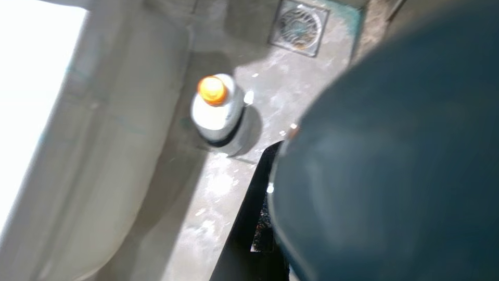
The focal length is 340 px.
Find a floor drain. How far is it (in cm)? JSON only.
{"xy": [296, 33], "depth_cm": 65.3}
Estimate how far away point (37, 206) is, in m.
0.246
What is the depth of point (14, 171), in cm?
22.6
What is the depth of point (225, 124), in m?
0.424
